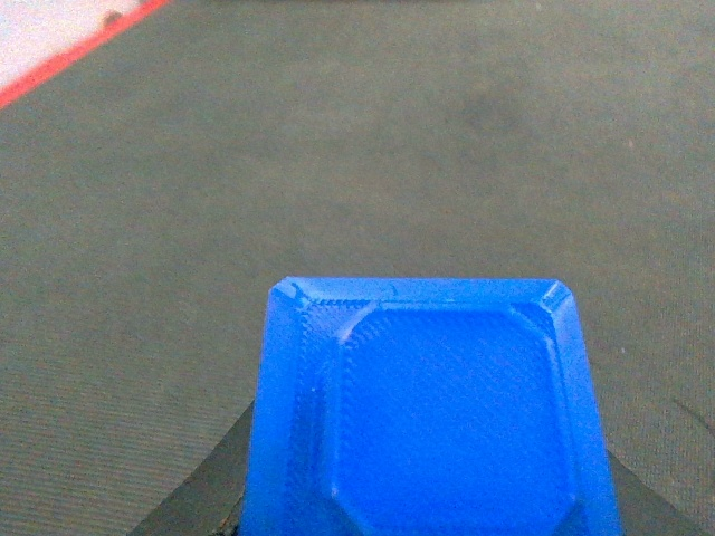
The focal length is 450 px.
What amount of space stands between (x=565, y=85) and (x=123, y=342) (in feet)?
1.68

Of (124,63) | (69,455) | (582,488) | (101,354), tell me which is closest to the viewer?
(582,488)

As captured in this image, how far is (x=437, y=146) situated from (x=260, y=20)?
0.47 metres

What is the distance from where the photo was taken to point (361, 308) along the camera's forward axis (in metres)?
0.07

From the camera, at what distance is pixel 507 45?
604 millimetres

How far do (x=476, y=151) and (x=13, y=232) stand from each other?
39.4 centimetres

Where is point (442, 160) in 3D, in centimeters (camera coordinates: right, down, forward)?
(6.7, -10.8, 40.8)

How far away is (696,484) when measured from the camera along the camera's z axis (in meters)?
0.21

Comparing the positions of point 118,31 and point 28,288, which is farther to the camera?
point 118,31

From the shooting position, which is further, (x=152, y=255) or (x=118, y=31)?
(x=118, y=31)

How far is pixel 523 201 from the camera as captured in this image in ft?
1.18

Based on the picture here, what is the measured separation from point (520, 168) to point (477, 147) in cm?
4.8

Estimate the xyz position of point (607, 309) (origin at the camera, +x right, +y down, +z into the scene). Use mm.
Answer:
(148, 19, 280)

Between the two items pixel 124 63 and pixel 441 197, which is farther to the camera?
pixel 124 63

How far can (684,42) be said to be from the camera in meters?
0.59

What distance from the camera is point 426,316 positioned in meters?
0.07

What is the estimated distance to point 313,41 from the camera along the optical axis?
2.089 feet

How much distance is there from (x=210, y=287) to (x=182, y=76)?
395 millimetres

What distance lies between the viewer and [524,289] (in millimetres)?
68

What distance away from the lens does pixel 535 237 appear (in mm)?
330

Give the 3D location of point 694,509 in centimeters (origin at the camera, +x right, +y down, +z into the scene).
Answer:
(14.4, 10.2, 20.0)

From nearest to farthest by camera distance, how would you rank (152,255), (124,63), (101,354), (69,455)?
1. (69,455)
2. (101,354)
3. (152,255)
4. (124,63)

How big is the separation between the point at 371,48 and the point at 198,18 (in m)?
0.33
